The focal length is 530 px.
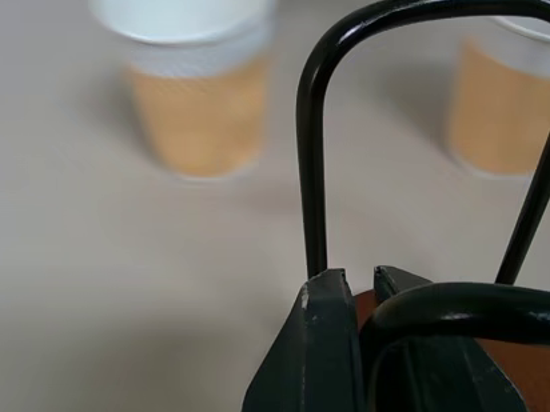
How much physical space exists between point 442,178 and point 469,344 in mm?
219

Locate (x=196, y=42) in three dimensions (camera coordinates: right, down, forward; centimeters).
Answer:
(-3.0, -6.5, 21.5)

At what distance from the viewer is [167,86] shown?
23.0cm

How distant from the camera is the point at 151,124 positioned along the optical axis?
25.7 cm

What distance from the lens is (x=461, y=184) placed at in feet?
0.892

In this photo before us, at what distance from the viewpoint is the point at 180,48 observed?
216mm

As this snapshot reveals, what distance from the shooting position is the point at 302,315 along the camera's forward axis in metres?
0.075

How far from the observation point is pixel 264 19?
23.3cm

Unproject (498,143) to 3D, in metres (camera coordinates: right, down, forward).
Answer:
(0.111, -0.031, 0.258)

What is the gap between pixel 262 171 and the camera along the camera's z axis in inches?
11.12

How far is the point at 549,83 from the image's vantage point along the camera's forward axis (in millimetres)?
223

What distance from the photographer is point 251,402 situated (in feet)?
0.213

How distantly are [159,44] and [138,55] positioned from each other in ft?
0.041

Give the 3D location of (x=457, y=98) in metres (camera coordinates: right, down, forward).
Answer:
(0.092, -0.055, 0.265)
